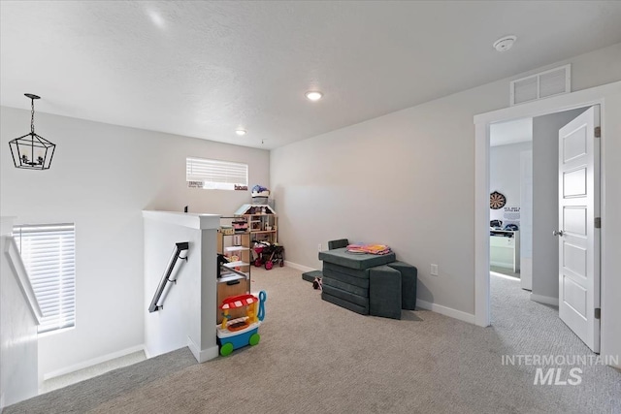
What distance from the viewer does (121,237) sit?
4.16 metres

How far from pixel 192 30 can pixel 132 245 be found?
3.67 metres

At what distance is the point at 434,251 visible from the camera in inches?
123

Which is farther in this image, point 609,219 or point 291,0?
point 609,219

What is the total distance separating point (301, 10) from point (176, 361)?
279 cm

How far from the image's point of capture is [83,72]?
2484 millimetres

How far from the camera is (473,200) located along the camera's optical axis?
2807 mm

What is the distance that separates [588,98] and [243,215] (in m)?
4.85

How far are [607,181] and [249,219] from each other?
4.83 metres

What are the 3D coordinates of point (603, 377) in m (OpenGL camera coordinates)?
(2.14, -1.25, -1.90)

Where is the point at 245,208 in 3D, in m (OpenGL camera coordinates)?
(-1.31, -0.04, -5.25)

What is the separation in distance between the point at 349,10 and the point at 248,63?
103 centimetres

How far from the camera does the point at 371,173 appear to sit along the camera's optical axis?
384 centimetres

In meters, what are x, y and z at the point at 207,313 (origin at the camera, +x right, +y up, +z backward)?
(-0.86, -0.89, -2.17)

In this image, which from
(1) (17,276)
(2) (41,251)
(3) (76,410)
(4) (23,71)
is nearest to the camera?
(3) (76,410)

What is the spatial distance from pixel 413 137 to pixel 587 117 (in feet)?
5.02

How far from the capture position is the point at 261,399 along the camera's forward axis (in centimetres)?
172

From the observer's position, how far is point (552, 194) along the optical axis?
11.3 ft

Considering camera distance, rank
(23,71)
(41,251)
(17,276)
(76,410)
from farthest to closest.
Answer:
(41,251) → (23,71) → (17,276) → (76,410)

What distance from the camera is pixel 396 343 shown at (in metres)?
2.39

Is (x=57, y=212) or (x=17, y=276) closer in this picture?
(x=17, y=276)

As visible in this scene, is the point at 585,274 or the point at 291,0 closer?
the point at 291,0

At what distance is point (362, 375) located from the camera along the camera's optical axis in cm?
196
